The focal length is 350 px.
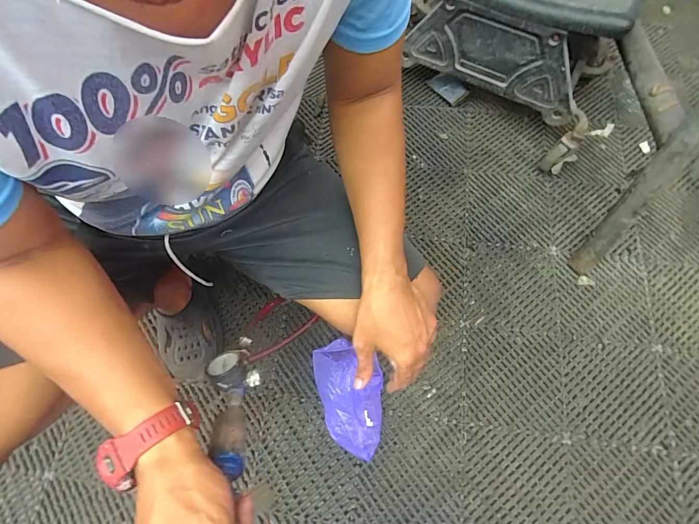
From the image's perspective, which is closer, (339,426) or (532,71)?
(339,426)

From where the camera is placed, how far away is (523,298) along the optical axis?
2.565 ft

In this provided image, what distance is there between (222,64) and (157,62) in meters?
0.043

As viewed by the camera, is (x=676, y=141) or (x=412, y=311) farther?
(x=676, y=141)

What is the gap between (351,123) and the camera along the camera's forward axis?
0.404 meters

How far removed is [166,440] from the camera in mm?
282

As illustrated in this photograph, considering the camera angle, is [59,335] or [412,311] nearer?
[59,335]

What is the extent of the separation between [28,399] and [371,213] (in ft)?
1.350

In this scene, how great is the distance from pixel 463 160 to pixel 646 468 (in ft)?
2.488

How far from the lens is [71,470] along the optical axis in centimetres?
69.0

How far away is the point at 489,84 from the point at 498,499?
2.950ft

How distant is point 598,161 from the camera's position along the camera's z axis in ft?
2.961

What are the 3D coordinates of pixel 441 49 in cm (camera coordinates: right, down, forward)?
(22.3, -51.1, 83.3)

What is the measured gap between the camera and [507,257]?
0.824 meters

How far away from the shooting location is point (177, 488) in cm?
26.1

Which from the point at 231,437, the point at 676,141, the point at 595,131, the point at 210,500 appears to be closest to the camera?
the point at 210,500

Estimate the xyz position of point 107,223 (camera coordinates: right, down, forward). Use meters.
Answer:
(-0.279, -0.045, 0.399)

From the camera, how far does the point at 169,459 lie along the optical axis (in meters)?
0.273

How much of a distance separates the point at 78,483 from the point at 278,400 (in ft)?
1.364

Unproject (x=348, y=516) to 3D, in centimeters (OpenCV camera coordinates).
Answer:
(-0.1, 47.7, 64.7)

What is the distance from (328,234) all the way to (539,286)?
1.850ft

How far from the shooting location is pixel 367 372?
1.465 feet

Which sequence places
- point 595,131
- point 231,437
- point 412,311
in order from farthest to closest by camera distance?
point 595,131 > point 412,311 > point 231,437
